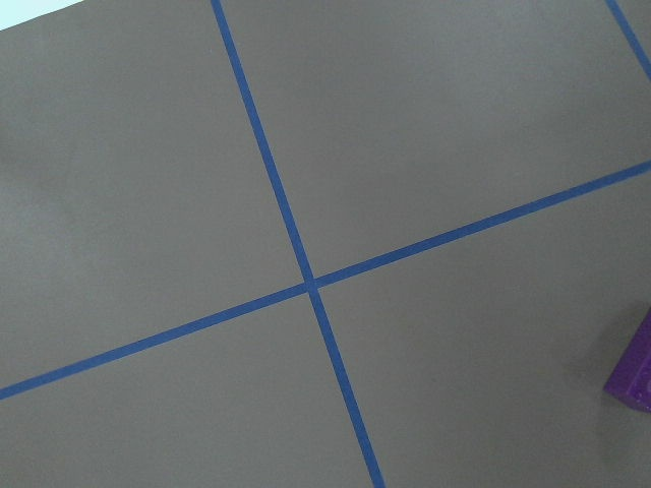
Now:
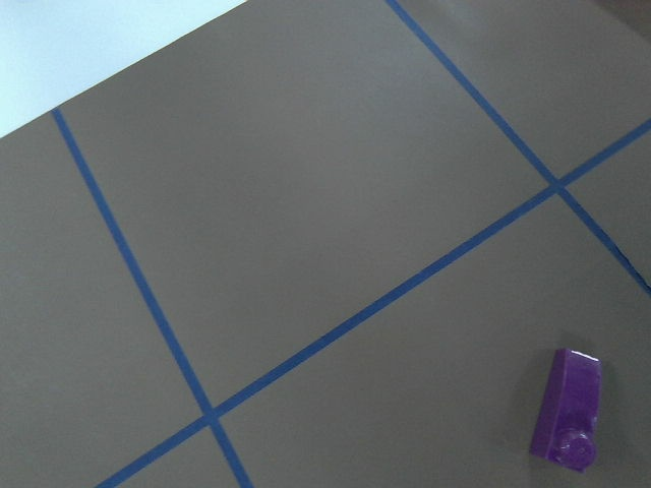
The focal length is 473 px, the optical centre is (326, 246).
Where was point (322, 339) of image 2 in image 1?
[428, 241]
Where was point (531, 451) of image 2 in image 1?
[606, 388]
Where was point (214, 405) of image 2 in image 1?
[315, 276]
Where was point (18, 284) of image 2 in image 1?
[149, 126]
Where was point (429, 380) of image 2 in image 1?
[523, 302]
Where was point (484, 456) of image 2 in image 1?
[559, 382]
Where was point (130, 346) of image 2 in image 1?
[246, 206]
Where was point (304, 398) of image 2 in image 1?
[400, 290]
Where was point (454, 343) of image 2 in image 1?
[555, 274]
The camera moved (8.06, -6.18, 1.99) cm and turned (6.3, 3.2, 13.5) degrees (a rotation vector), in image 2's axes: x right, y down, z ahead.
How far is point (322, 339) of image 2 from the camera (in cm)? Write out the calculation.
In image 1: (428, 241)
Lens distortion: small
Without the rotation = (428, 241) rotated by (-6.3, -3.2, -13.5) degrees = (403, 272)
Parallax in x = 403 - 322 = 81 px
Pixels from centre = 403 - 326 = 77 px
Depth = (focal length × move right - pixels from centre × move ahead) / parallax = (473 × 8.06 - 77 × 1.99) / 81 = (3812.38 - 153.23) / 81 = 3659.15 / 81 = 45.2 cm
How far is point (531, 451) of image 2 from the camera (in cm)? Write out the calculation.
In image 1: (606, 388)
Lens distortion: small
Without the rotation = (606, 388) rotated by (-6.3, -3.2, -13.5) degrees = (611, 373)
Parallax in x = 611 - 531 = 80 px
Pixels from centre = 611 - 326 = 285 px
Depth = (focal length × move right - pixels from centre × move ahead) / parallax = (473 × 8.06 - 285 × 1.99) / 80 = (3812.38 - 567.15) / 80 = 3245.23 / 80 = 40.6 cm
